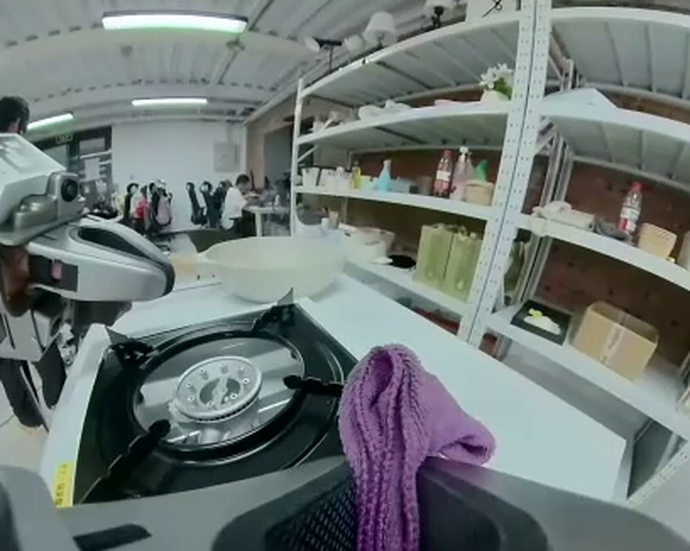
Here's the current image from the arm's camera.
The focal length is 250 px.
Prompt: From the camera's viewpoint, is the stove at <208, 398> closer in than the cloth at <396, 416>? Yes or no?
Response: no

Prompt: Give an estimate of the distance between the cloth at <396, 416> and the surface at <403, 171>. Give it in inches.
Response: about 90.0 inches

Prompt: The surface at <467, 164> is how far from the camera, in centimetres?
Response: about 112.6 centimetres

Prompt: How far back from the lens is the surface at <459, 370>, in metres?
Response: about 0.326 metres

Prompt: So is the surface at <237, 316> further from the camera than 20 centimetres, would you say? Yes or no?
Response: yes

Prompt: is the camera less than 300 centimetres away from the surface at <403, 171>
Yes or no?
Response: yes

